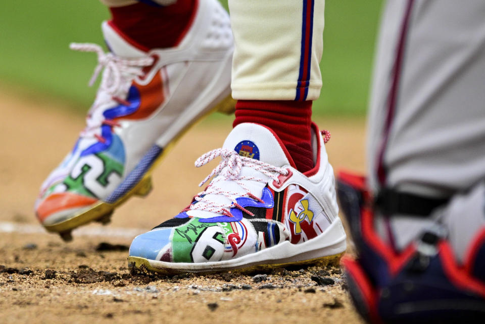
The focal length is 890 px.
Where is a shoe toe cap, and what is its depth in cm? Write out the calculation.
Location: (61, 206)
Endpoints: (36, 213), (96, 199)
Apparent size = sqrt((96 - 36)^2 + (213 - 199)^2) = 62 px
Actual size ≈ 10.1 cm
Depth = focal length * actual size / apparent size = 890 * 10.1 / 62 = 145.0 cm
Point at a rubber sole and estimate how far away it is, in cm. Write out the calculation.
Location: (262, 257)
Endpoints: (132, 268), (346, 245)
Apparent size = sqrt((346 - 132)^2 + (268 - 245)^2) = 215 px
Actual size ≈ 28.3 cm
Depth = focal length * actual size / apparent size = 890 * 28.3 / 215 = 117.1 cm
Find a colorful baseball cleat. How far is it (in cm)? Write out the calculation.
Location: (249, 212)
Endpoints: (128, 258), (333, 182)
Apparent size = sqrt((333 - 128)^2 + (258 - 182)^2) = 219 px
Actual size ≈ 28.7 cm
Depth = focal length * actual size / apparent size = 890 * 28.7 / 219 = 116.6 cm
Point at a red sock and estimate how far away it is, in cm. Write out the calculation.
Location: (283, 125)
Endpoints: (238, 100), (311, 146)
Apparent size = sqrt((311 - 238)^2 + (146 - 100)^2) = 86 px
Actual size ≈ 11.7 cm
Depth = focal length * actual size / apparent size = 890 * 11.7 / 86 = 121.1 cm
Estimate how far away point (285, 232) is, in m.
1.166
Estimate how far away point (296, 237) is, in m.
1.182
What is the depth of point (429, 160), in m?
0.839
